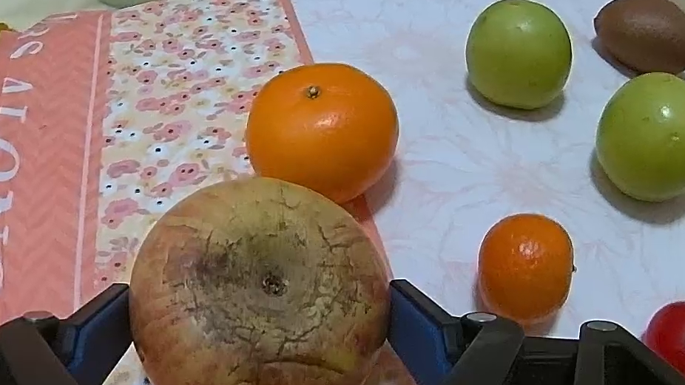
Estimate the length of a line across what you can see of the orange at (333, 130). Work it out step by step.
Physical span ~ 5.6 cm
Endpoints: (253, 102), (394, 152)
Apparent span = sqrt((394 - 253)**2 + (152 - 102)**2) = 150 px
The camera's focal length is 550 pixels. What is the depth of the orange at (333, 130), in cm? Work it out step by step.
Distance = focal length * physical span / apparent span = 550 * 5.6 / 150 = 20.5 cm
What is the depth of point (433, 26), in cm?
29.8
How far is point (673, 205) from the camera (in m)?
0.197
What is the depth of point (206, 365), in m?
0.116
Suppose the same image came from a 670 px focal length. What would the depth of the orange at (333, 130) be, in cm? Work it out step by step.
Distance = focal length * physical span / apparent span = 670 * 5.6 / 150 = 25.0 cm
